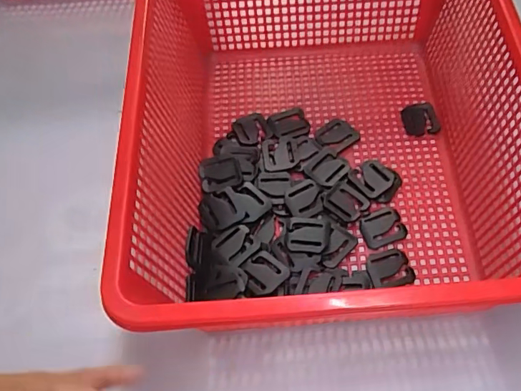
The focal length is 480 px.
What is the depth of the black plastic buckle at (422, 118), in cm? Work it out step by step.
Edges: (400, 119), (438, 119)
Actual span ≈ 3.9 cm
Span in pixels = 438 − 400 = 38 px
Distance from the camera = focal length × actual span / span in pixels = 480 × 3.9 / 38 = 49.3 cm
